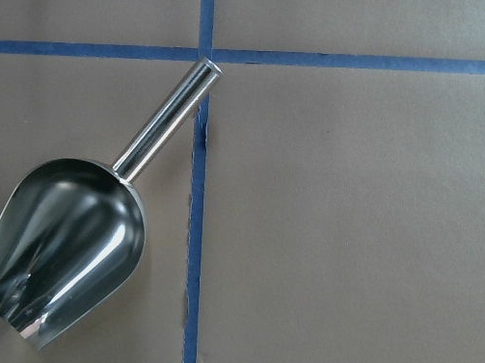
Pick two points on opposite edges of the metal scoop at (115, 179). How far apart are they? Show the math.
Actual size ≈ 23.0 cm
Opposite edges: (2, 316), (212, 63)
Size in pixels = √((212 - 2)² + (316 - 63)²) = 329 px
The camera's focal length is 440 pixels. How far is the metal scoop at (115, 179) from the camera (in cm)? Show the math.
Distance from the camera = focal length × actual size / size in pixels = 440 × 23.0 / 329 = 30.8 cm
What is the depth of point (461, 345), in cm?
34.2
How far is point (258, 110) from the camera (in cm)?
34.4
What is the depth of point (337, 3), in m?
0.343
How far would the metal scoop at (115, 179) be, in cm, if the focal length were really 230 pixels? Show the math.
Distance from the camera = focal length × actual size / size in pixels = 230 × 23.0 / 329 = 16.1 cm
